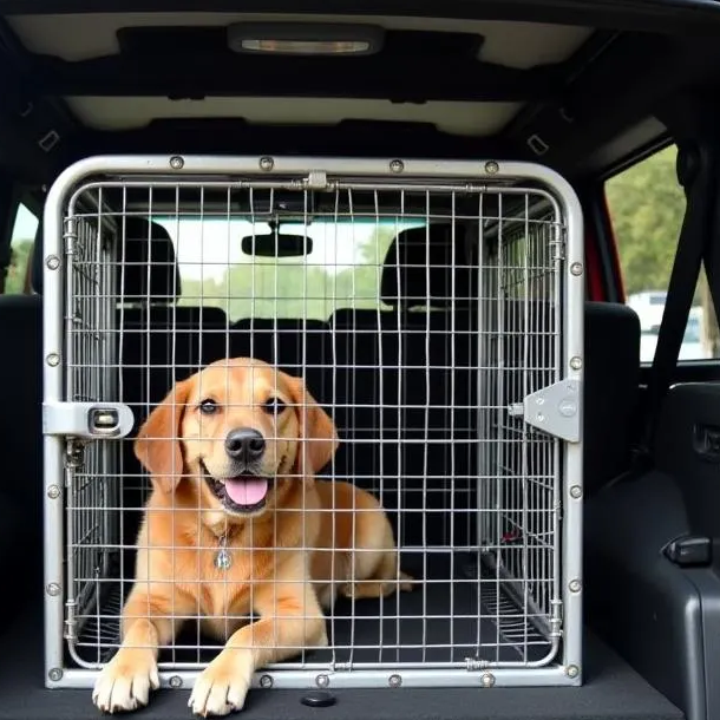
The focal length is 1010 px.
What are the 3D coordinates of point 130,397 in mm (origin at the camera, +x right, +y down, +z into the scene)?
(-818, 133, 3533)

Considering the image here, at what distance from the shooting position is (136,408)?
3376mm

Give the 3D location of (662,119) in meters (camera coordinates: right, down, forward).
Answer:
(0.81, -0.64, 2.81)

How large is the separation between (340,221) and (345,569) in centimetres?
119

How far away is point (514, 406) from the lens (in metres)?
2.63

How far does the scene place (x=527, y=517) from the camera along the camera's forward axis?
278cm

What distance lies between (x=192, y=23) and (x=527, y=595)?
71.2 inches

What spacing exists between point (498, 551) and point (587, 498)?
0.31 m

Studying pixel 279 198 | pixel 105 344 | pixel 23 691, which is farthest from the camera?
pixel 279 198

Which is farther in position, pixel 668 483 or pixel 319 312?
pixel 319 312

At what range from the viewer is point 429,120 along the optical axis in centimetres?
379

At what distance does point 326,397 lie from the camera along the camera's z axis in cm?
380

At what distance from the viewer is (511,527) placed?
3266mm

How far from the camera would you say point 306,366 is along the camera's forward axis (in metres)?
2.60

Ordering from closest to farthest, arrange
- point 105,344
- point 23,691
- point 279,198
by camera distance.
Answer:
point 23,691, point 105,344, point 279,198

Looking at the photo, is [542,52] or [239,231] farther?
[239,231]

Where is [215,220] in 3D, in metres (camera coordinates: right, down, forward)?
(-0.54, -0.52, 3.77)

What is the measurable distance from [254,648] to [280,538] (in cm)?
53

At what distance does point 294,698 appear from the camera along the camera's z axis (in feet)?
7.33

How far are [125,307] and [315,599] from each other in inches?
44.2

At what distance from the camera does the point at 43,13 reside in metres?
2.08

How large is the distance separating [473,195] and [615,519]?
990 mm

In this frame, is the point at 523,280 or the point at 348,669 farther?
the point at 523,280
